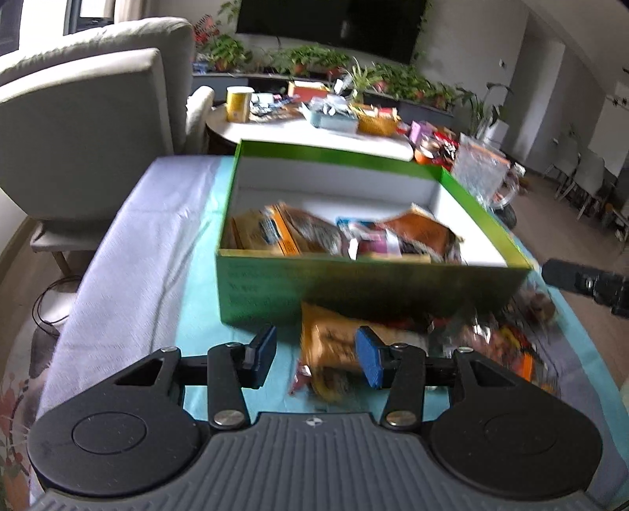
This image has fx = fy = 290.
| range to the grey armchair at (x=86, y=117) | 373 mm |
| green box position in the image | (x=354, y=287) |
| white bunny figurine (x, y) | no white bunny figurine in view |
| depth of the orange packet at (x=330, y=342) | 178 mm |
